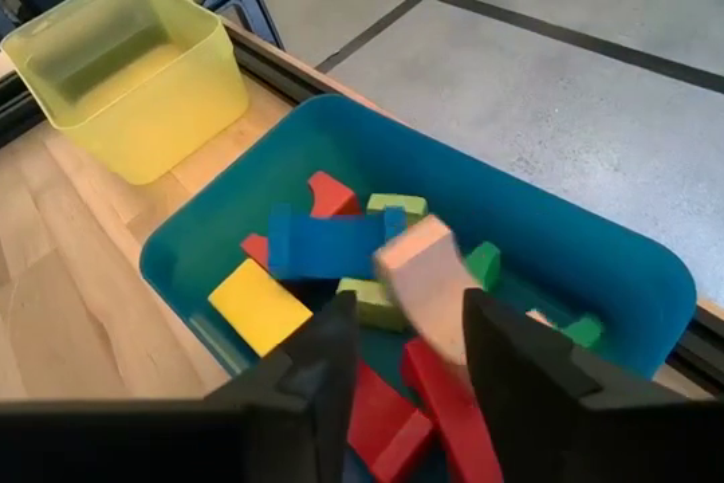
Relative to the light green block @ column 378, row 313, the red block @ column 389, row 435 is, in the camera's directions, 0.1 in to the right, 1.6 in down and 1.3 in back.
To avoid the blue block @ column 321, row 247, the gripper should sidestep right.
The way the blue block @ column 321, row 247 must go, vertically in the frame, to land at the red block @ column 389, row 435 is down.
